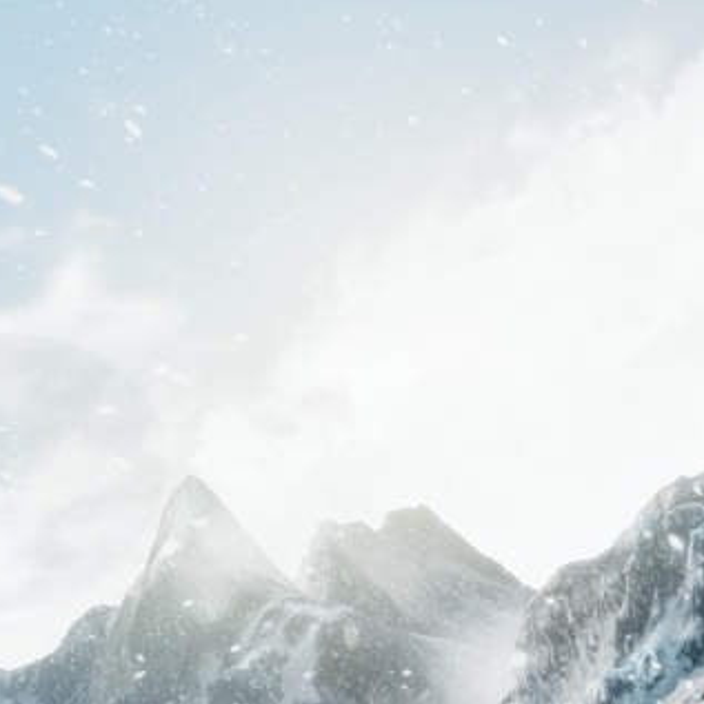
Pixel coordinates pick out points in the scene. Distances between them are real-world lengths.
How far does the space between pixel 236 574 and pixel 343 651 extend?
20.1 meters

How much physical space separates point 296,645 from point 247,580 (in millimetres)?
12528

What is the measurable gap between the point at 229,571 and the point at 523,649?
145ft

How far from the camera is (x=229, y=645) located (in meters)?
63.7

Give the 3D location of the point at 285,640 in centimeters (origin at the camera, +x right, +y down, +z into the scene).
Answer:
(-502, 2390, 5949)

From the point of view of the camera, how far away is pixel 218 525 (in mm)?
80658

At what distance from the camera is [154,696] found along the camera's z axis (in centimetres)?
6424

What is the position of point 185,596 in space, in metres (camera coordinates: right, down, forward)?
(-15.72, 24.23, 72.50)

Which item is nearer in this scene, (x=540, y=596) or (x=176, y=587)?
(x=540, y=596)

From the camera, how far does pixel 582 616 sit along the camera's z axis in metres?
31.3

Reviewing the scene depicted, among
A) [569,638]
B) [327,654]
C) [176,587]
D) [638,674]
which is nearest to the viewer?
[638,674]

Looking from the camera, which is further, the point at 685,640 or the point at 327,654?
the point at 327,654

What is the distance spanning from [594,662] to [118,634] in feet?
187

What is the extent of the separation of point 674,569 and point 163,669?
173 feet

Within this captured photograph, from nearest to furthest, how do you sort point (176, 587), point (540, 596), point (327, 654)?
point (540, 596)
point (327, 654)
point (176, 587)

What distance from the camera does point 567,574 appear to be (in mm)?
33290

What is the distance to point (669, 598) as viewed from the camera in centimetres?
2580

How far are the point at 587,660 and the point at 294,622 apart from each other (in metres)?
35.8

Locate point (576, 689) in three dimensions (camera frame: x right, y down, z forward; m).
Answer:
(9.66, 14.46, 29.15)

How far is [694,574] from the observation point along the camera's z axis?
2492 cm

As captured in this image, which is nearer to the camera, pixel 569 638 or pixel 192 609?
pixel 569 638

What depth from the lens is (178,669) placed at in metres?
65.6

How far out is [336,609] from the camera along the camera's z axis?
62.9m
